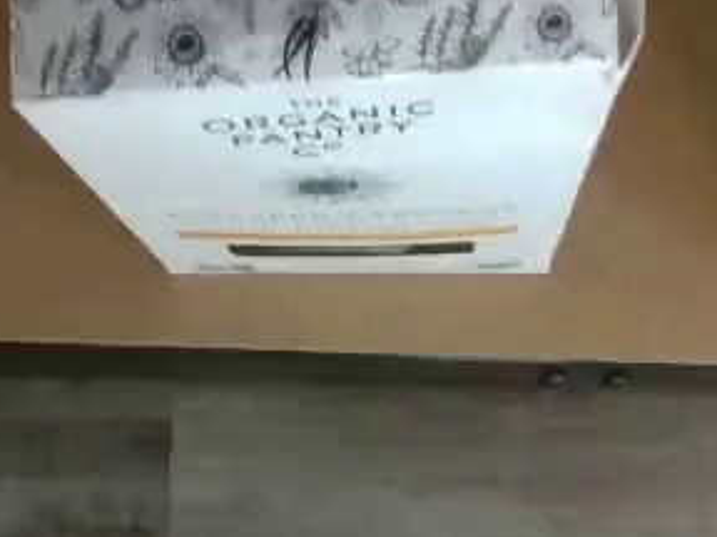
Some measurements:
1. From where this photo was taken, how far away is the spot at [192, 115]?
About 305 millimeters.
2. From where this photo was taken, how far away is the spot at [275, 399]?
About 535 millimeters.
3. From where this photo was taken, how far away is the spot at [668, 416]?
About 525 millimeters.
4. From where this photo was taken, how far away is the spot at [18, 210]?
About 478 millimeters.
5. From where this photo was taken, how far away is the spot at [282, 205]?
About 374 millimeters.
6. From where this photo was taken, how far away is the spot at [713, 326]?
About 461 millimeters.
